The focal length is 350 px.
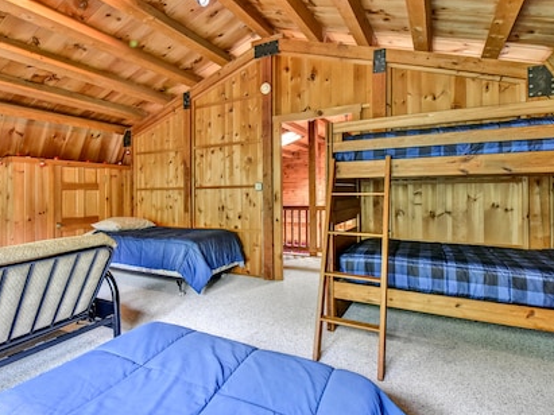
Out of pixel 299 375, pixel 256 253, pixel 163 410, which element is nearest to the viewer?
pixel 163 410

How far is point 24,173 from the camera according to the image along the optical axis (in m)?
4.64

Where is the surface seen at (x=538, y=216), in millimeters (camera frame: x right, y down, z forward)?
(2443, 83, 3500)

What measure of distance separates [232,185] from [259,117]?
1004 millimetres

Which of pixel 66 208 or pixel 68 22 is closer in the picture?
pixel 68 22

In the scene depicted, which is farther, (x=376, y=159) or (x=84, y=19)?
(x=84, y=19)

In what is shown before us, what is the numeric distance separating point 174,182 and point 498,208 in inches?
169

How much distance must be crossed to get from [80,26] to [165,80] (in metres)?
1.76

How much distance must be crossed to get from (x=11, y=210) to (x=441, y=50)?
5744 millimetres

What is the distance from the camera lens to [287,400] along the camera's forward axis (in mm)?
1104

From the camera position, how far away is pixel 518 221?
3.56 metres

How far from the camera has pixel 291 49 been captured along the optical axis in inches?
175

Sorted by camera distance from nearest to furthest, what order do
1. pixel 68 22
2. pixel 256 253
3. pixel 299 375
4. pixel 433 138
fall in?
pixel 299 375
pixel 433 138
pixel 68 22
pixel 256 253

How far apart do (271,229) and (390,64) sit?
239 cm

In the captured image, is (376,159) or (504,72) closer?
(376,159)

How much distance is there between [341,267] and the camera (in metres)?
2.82

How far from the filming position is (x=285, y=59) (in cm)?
454

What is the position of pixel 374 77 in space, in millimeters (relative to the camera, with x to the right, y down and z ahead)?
(1067, -1458, 4013)

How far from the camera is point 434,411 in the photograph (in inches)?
74.7

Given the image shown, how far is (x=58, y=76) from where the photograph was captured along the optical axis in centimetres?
420

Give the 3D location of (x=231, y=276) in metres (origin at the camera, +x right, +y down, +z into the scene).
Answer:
(-0.65, 0.95, 4.76)

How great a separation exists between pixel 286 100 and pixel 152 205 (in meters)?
2.89

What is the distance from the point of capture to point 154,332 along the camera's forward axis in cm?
153
